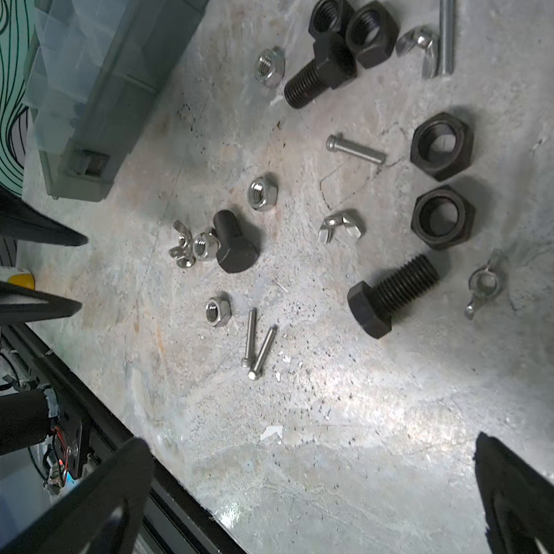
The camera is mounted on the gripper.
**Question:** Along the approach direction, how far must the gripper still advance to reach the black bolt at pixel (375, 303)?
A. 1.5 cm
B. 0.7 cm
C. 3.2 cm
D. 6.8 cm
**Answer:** D.

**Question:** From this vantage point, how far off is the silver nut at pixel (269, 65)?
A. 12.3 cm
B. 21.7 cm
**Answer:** B.

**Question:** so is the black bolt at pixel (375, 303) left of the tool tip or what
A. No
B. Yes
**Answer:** A.

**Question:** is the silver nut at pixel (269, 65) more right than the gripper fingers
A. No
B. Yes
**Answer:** A.

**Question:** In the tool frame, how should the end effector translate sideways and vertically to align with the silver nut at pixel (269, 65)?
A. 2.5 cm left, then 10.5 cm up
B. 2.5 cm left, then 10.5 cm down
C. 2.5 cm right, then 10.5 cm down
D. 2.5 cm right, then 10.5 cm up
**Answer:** A.

